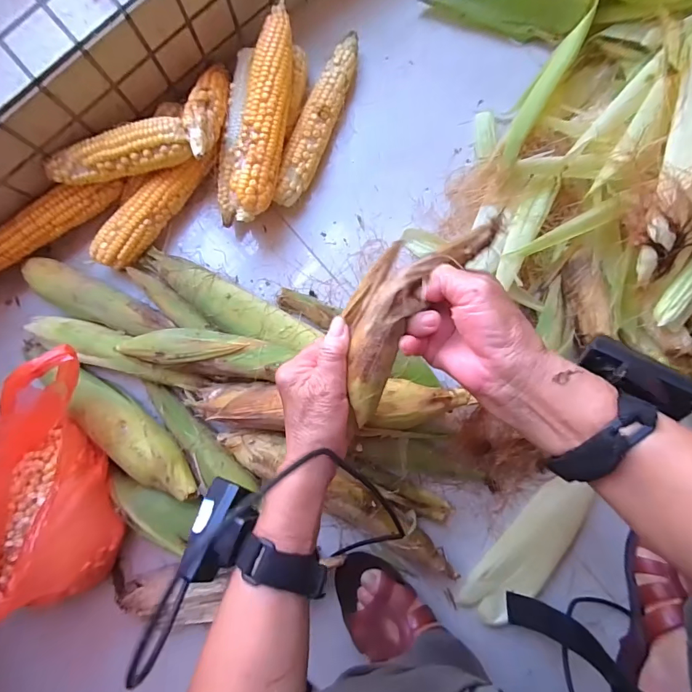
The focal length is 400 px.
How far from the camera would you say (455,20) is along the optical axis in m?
0.49

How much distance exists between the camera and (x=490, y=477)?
46.3cm

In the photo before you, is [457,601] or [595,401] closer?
[595,401]

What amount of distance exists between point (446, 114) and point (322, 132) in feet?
0.52

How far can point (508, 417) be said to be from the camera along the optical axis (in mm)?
275

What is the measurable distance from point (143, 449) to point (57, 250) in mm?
276

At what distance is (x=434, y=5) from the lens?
0.48 m

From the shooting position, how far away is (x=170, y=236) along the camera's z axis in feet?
1.54

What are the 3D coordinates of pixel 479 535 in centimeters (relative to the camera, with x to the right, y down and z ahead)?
(15.8, 22.4, 47.2)

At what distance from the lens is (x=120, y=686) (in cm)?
60.3

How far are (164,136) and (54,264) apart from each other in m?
0.20

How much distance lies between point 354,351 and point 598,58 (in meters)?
0.49

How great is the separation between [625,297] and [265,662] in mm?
450

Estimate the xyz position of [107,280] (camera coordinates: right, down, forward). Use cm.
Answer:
(-28.5, -7.8, 47.7)

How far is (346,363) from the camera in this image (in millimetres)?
305

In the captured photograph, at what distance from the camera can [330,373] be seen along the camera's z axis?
0.971 feet

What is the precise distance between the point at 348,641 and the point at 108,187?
1.894ft

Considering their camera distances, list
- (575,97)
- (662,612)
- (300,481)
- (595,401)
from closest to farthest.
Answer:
(595,401) < (300,481) < (662,612) < (575,97)

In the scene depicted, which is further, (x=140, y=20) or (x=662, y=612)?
(x=662, y=612)

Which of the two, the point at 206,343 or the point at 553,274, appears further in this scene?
the point at 553,274

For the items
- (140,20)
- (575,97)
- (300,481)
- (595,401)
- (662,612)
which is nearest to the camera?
(595,401)

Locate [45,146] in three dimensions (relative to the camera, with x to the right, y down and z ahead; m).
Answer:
(-0.305, -0.202, 0.406)

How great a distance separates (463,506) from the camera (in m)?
0.48
